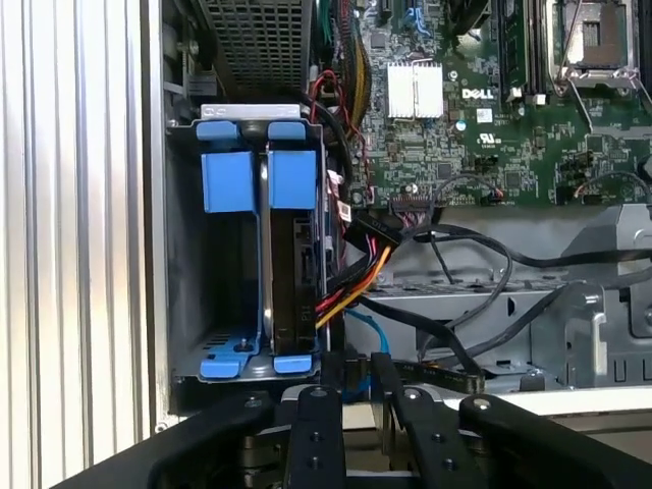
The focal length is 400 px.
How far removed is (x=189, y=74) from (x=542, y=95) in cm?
26.8

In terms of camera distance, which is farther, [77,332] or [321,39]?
[77,332]

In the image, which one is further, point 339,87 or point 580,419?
point 339,87

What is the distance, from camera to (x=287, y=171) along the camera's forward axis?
0.18 meters

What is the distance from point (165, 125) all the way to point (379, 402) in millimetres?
142

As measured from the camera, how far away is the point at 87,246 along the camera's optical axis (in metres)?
0.33

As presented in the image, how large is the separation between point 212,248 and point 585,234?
257 mm

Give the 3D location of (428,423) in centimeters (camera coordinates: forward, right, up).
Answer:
(9.6, 2.4, -4.2)

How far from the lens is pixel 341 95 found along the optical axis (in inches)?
9.80

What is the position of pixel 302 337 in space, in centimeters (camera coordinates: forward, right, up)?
(18.3, -1.1, -4.0)

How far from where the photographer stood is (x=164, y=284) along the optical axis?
0.17 metres

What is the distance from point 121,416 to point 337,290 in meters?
0.26

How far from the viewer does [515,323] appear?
0.23 meters

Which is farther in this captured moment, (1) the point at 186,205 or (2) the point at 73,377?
(2) the point at 73,377

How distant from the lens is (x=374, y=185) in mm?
322

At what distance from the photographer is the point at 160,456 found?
82 millimetres

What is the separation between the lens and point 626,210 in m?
0.25

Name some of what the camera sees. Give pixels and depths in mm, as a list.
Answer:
- disk (293, 182): 182 mm
